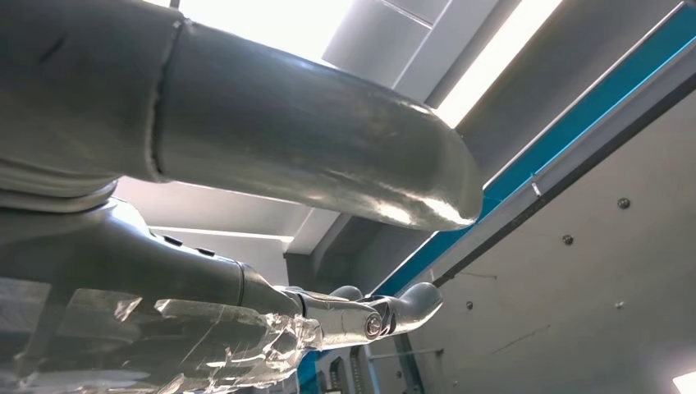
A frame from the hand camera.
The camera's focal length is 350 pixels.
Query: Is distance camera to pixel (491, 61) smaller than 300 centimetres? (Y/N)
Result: Y.
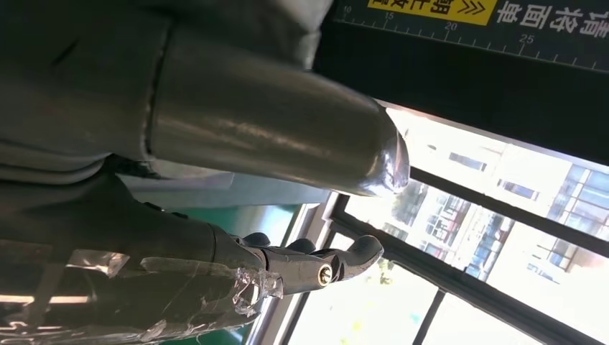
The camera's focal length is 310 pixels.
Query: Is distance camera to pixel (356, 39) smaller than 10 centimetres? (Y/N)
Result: N.
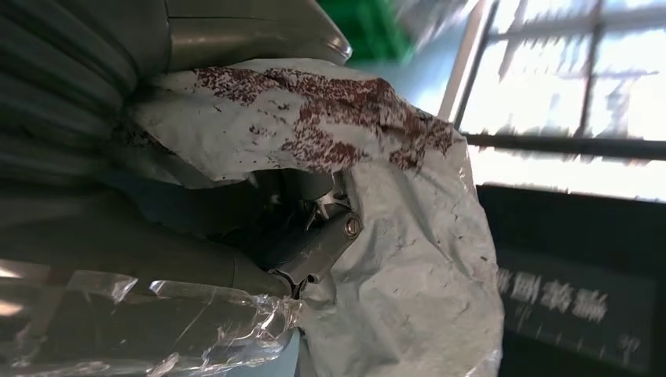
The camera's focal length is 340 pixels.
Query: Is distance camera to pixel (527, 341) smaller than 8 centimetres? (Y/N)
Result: N.
